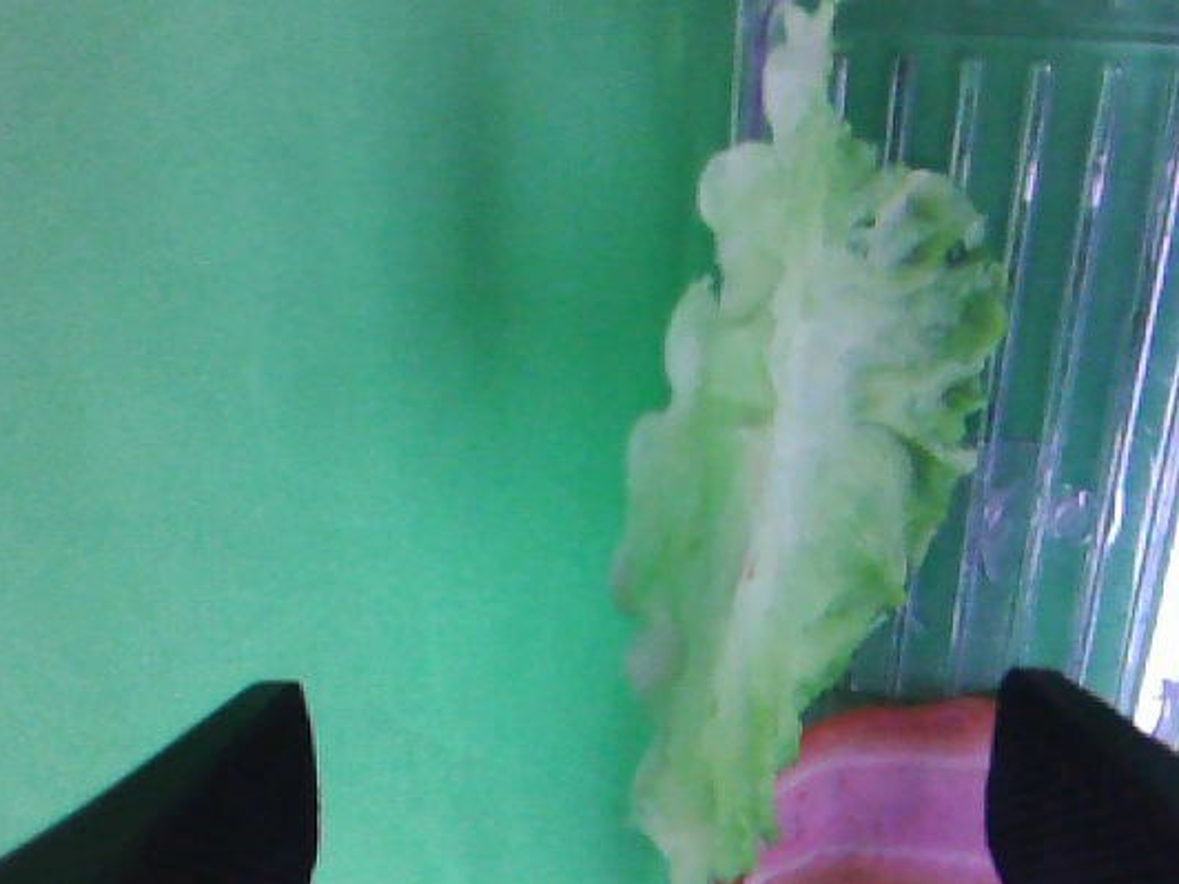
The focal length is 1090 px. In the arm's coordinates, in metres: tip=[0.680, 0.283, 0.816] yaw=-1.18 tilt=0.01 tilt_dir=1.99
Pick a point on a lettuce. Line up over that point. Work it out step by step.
Lettuce: at (803, 457)
Going straight down, the gripper lands at: (647, 474)
Error right in the picture: about 0.027 m
Error up in the picture: about 0.006 m
Picture right, in the arm's axes = (cos(yaw), sin(yaw)) = (cos(-1.18), sin(-1.18)) = (0.381, -0.925)
Picture up, in the arm's axes = (-sin(yaw), cos(yaw)) = (0.925, 0.381)
Move = error right * picture right + error up * picture up = 0.027 * (0.381, -0.925) + 0.006 * (0.925, 0.381) = (0.016, -0.023) m
Goal = tip + move = (0.680, 0.283) + (0.016, -0.023) = (0.696, 0.260) m
Distance to move = sqrt(0.016^2 + (-0.023)^2) = 0.028 m
Lined up before the move (within 0.02 m)? 0.028 >= 0.02, so no
